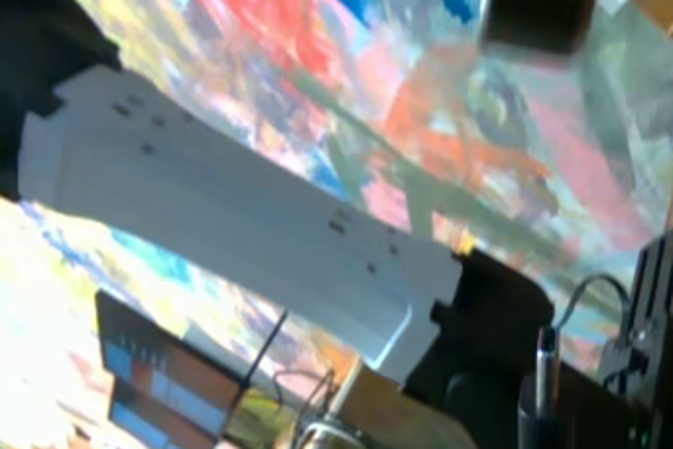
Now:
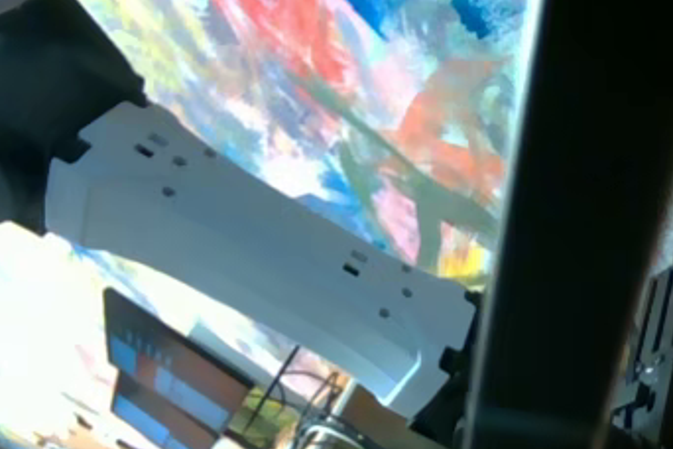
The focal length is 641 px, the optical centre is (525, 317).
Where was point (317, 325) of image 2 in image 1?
[302, 286]
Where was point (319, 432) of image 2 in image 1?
[318, 430]
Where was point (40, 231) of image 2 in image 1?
[14, 197]
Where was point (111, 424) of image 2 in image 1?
[109, 433]
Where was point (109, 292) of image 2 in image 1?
[101, 296]
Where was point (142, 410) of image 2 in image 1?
[139, 417]
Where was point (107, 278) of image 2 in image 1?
[99, 283]
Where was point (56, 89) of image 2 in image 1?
[25, 50]
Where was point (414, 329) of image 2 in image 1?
[402, 285]
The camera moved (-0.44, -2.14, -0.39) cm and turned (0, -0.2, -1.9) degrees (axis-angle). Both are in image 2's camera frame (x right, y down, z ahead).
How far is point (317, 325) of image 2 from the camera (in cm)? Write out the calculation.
Same point in image 1: (302, 286)
Lens distortion: small
With the camera's turn undone = (302, 286) rotated by (0, 0.2, 1.9) degrees = (306, 279)
Disparity in y = 279 − 325 = -46 px
Pixels from centre = 279 − 317 = -38 px
Depth = (focal length × move down − pixels from centre × move ahead) ÷ disparity = (641 × (-2.14) − (-38) × (-0.39)) ÷ (-46) = (-1371.74 − 14.82) ÷ (-46) = -1386.56 ÷ (-46) = 30.1 cm
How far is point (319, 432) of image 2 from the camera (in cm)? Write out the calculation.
Same point in image 1: (318, 430)
Lens distortion: small
With the camera's turn undone = (318, 430) rotated by (0, 0.2, 1.9) degrees = (317, 423)
Disparity in y = 423 − 432 = -9 px, too small to triangulate
Estimated depth ≈ 146.2 cm
